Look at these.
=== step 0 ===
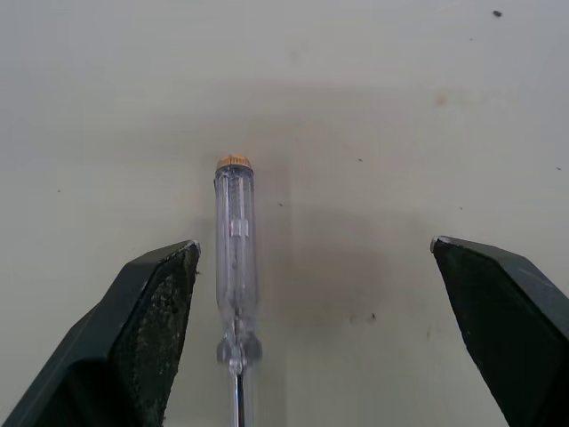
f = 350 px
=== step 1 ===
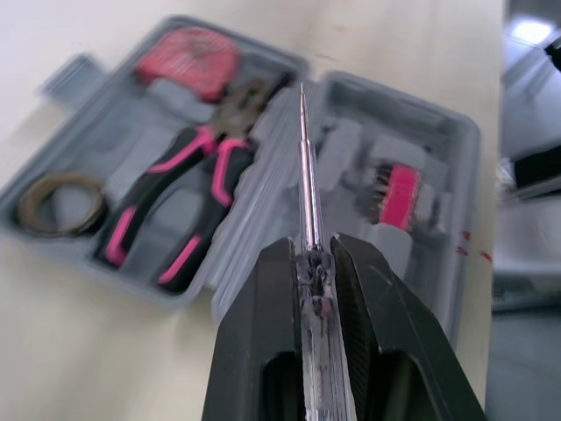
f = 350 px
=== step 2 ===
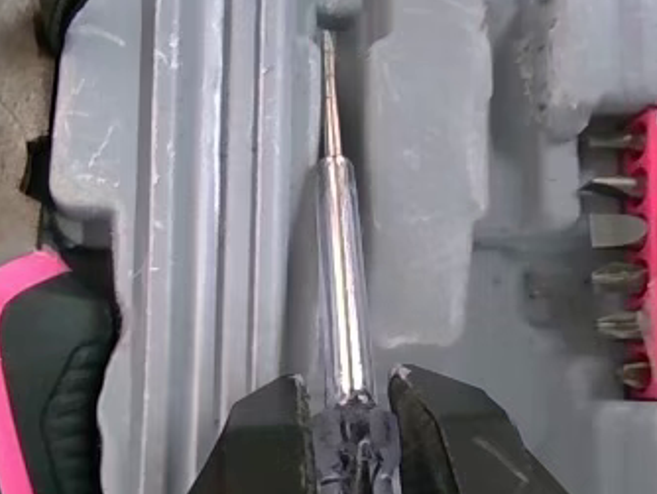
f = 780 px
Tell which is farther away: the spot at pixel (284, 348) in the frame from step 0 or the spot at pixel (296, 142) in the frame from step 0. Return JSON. {"answer": "spot at pixel (296, 142) in the frame from step 0"}
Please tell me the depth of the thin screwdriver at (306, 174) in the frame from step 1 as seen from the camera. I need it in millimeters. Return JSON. {"answer_mm": 113}
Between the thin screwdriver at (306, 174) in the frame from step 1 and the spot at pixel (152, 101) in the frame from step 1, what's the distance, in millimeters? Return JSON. {"answer_mm": 159}
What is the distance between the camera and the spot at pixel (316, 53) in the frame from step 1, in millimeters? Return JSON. {"answer_mm": 275}
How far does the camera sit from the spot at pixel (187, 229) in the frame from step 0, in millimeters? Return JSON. {"answer_mm": 125}
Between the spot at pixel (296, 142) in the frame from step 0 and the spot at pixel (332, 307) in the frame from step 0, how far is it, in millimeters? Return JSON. {"answer_mm": 67}
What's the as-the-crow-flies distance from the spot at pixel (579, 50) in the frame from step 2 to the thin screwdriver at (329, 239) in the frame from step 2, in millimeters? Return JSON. {"answer_mm": 52}
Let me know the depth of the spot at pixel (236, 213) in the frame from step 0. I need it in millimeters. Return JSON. {"answer_mm": 118}
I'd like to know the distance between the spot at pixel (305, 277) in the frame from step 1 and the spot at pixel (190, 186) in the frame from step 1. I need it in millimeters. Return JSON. {"answer_mm": 126}
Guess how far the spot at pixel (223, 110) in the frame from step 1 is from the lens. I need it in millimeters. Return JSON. {"answer_mm": 221}
